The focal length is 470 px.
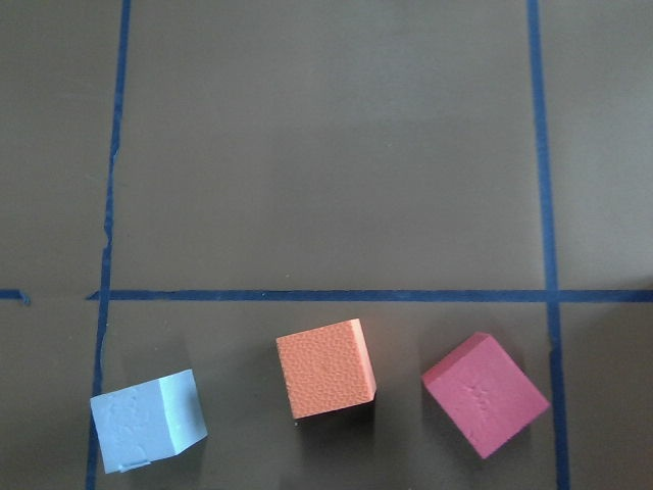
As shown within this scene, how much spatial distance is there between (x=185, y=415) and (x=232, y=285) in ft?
0.379

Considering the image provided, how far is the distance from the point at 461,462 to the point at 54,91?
0.522m

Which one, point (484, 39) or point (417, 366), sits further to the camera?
point (484, 39)

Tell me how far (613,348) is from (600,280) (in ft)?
0.181

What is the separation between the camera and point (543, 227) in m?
0.397

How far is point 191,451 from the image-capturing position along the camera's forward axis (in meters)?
0.415

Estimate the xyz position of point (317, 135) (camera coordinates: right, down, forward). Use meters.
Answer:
(-0.009, -0.100, 0.436)

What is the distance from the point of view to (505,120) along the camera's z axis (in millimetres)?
413

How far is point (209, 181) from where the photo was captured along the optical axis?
1.461 ft

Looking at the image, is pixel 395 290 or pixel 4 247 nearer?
pixel 395 290

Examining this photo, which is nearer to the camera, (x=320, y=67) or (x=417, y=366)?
(x=417, y=366)

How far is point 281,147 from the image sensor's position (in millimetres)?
439

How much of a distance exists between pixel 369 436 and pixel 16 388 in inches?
13.15

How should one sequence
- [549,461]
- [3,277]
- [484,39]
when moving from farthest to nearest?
1. [3,277]
2. [484,39]
3. [549,461]

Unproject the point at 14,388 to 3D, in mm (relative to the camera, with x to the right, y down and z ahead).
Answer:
(-296, 137, 445)

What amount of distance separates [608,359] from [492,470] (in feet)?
0.420

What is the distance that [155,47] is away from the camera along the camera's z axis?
0.473m

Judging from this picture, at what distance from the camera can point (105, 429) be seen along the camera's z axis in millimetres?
368

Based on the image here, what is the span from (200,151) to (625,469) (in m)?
0.448

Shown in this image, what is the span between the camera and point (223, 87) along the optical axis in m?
0.456

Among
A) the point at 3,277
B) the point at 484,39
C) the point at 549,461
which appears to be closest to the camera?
the point at 549,461

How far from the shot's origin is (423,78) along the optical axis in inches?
16.88

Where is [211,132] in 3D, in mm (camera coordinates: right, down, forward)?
(-111, -106, 451)
